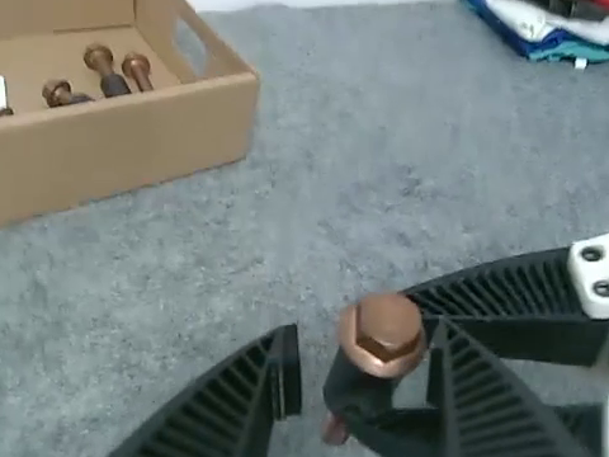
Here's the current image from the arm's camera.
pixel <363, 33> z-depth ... 58.5 centimeters.
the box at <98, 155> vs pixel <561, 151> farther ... Pixel <561, 151>.
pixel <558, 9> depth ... 60.6 centimeters.
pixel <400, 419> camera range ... 14.0 centimeters.
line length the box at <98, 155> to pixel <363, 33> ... 34.5 centimeters.
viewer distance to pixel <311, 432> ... 28.3 centimeters.
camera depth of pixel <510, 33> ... 63.0 centimeters.
